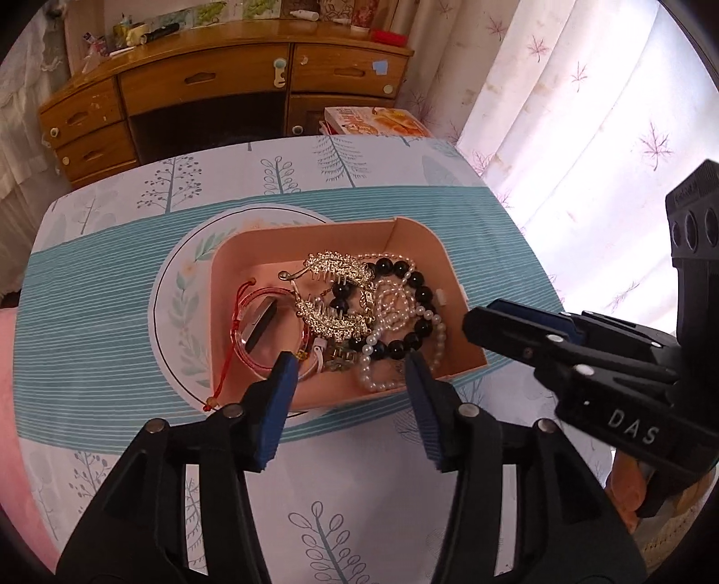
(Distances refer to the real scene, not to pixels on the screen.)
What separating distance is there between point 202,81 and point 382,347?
77.0cm

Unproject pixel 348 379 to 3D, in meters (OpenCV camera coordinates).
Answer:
(-0.003, 0.070, 0.190)

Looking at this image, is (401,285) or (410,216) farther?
(410,216)

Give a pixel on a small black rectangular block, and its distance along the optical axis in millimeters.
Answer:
[263,326], 183 millimeters

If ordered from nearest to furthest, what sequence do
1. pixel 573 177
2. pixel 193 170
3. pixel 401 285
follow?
pixel 401 285, pixel 193 170, pixel 573 177

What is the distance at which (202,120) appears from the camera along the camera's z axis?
23.97 inches

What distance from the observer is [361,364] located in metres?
0.190

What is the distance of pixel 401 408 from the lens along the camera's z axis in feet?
0.610

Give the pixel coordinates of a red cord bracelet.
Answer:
(234, 325)

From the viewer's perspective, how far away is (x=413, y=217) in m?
0.285

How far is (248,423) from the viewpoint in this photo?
0.235 feet

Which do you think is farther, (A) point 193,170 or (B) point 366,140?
(B) point 366,140

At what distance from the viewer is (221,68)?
0.488 metres

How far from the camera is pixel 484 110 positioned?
1.552 ft

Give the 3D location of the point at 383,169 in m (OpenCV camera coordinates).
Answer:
(0.039, -0.138, 0.317)

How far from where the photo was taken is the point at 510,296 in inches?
10.14

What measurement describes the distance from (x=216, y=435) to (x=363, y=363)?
0.448 feet

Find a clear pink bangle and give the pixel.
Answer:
(265,355)

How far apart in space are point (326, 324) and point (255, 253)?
0.260 feet
